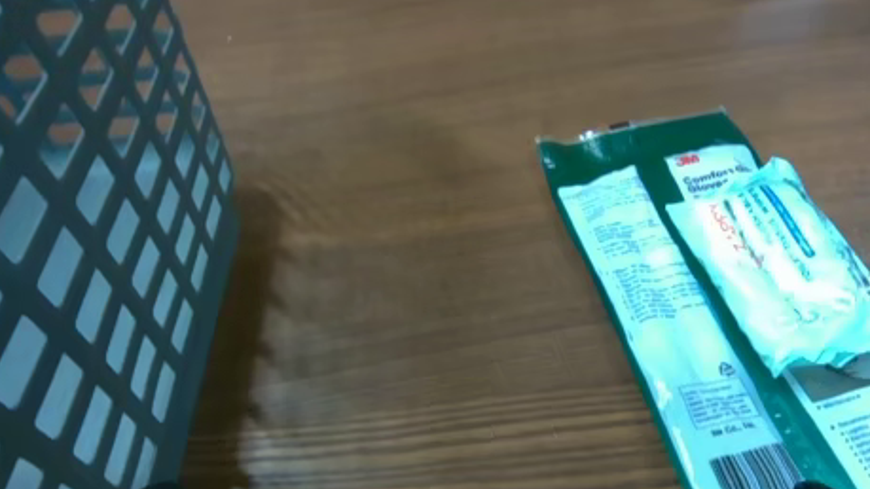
Side to side, the width of the packet seen at (x=817, y=311) is about 7 cm.
The range from the camera to the packet seen at (x=817, y=311) is 29 cm.
